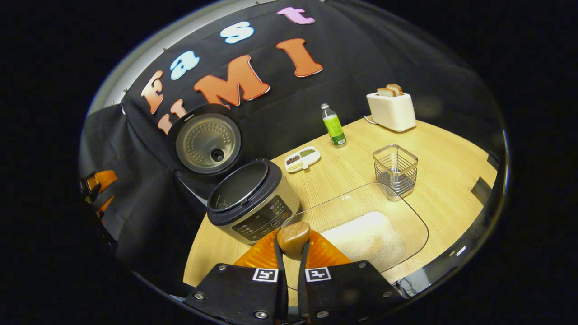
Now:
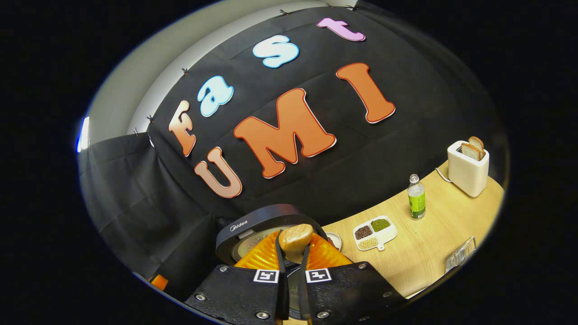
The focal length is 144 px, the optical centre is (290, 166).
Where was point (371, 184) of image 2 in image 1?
[301, 124]
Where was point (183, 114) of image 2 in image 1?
[156, 81]
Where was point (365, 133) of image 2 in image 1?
[294, 84]
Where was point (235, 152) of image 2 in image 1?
[192, 101]
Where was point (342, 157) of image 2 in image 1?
[275, 100]
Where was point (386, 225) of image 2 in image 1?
[311, 152]
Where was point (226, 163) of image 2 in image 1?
[184, 111]
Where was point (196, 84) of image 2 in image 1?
[171, 58]
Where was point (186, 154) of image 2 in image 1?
[152, 112]
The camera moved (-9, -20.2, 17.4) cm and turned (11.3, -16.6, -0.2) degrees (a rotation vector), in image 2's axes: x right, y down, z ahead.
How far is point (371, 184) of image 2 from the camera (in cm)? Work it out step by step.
Same point in image 1: (301, 124)
Lens distortion: too large to triangulate
Depth: about 58.5 cm
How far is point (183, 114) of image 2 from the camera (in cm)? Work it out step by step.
Same point in image 1: (156, 81)
Lens distortion: too large to triangulate
Depth: about 67.4 cm
